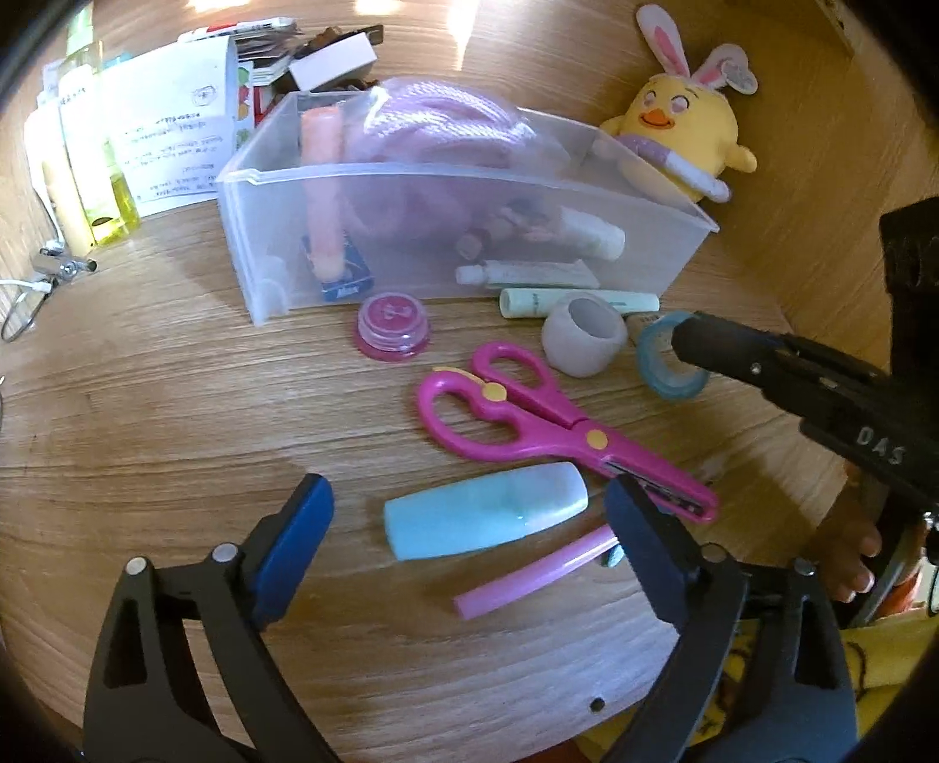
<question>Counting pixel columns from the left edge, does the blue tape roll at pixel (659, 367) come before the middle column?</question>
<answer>no</answer>
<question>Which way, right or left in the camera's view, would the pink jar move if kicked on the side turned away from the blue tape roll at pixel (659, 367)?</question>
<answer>right</answer>
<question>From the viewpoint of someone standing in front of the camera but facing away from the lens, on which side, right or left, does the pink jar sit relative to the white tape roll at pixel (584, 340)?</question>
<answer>left</answer>
